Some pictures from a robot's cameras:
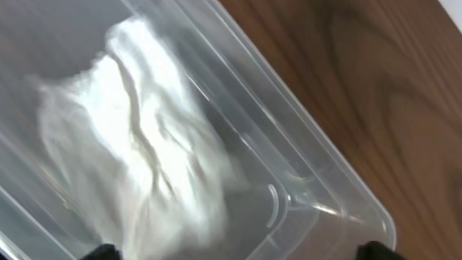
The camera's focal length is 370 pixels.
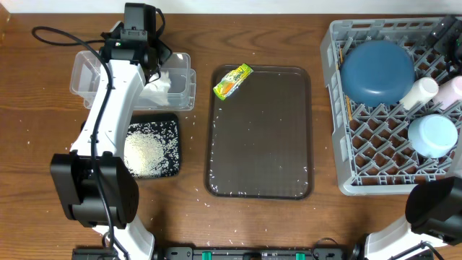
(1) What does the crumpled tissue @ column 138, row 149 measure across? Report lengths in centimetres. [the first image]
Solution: 10.0
